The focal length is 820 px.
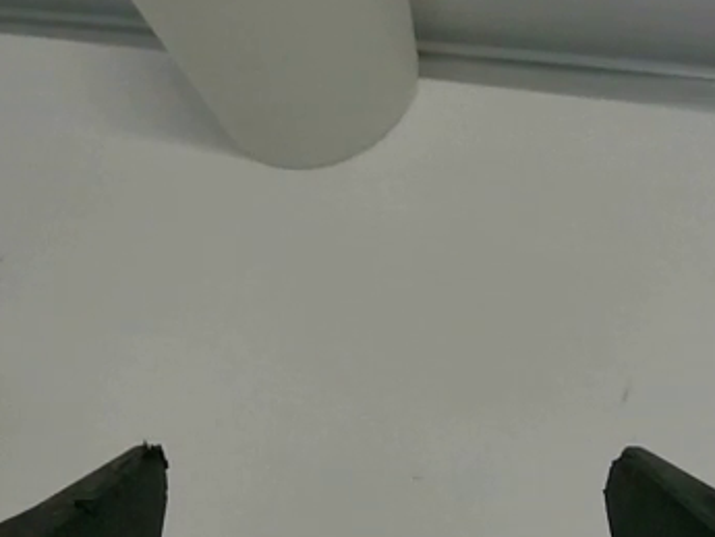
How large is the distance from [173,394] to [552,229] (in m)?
0.27

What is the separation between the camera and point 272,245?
22.95 inches

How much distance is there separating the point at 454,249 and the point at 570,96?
14.8 cm

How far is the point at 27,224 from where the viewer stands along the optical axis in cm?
64.9

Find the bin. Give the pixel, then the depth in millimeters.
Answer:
(272,7), 469 millimeters

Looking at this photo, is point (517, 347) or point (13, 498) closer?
point (517, 347)

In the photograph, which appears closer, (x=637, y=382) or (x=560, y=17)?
(x=637, y=382)

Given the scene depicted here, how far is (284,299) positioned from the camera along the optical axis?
1.831ft

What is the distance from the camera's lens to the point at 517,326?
1.664 feet

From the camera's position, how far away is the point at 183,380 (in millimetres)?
546

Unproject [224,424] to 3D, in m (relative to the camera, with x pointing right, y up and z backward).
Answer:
(-0.085, -0.100, -0.523)

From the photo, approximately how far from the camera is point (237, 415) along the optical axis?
0.52m

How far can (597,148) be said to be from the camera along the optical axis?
559 millimetres

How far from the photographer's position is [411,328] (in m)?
0.53

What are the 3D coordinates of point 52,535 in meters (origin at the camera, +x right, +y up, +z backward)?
(-0.038, -0.033, -0.100)

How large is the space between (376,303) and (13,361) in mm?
265

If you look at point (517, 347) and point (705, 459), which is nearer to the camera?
point (705, 459)

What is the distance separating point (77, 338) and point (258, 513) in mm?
194
